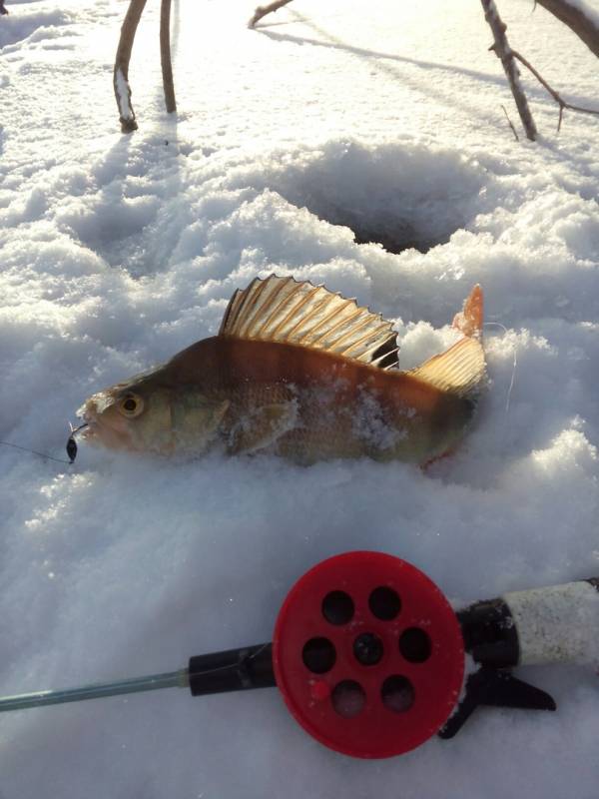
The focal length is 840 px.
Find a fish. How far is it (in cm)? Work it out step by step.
Location: (297, 386)
Opposite edges: (84, 403), (485, 371)
Size in pixels = sqrt((485 - 84)^2 + (403 - 371)^2) = 402 px
Physical size: about 15.4 cm
Distance from the camera = focal length * physical size / size in pixels = 840 * 15.4 / 402 = 32.2 cm
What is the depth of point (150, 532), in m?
0.314
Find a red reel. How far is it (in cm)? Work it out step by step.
Location: (368, 655)
Opposite edges: (336, 555), (400, 753)
Size in pixels = sqrt((400 - 336)^2 + (753 - 555)^2) = 208 px
Physical size: about 6.4 cm
Distance from the camera = focal length * physical size / size in pixels = 840 * 6.4 / 208 = 25.8 cm
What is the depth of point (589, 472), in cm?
32.2
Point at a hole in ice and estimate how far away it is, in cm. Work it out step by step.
Location: (385, 192)
Opposite edges: (264, 178), (477, 202)
Size in pixels = sqrt((477 - 264)^2 + (202 - 178)^2) = 214 px
Physical size: about 13.1 cm
Distance from the camera = focal length * physical size / size in pixels = 840 * 13.1 / 214 = 51.4 cm
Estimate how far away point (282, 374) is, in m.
0.320
